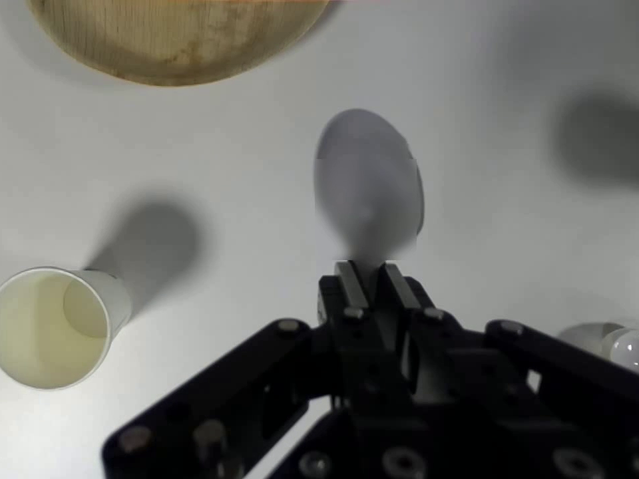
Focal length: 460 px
Of the white plastic spoon at <365, 183> and the wooden plate at <178, 42>, nearest the camera position is the white plastic spoon.
Looking through the camera, the white paper cup at <48, 330> is about 13 inches away.
Of pixel <142, 228> and pixel <329, 342>, nearest the camera position is pixel <329, 342>.
Depth-wise, pixel <497, 301> exceeds pixel <329, 306> by 10 inches.
Pixel <54, 429> sits 14 inches from the camera.
The range from the camera to pixel <448, 291> is 15 inches.
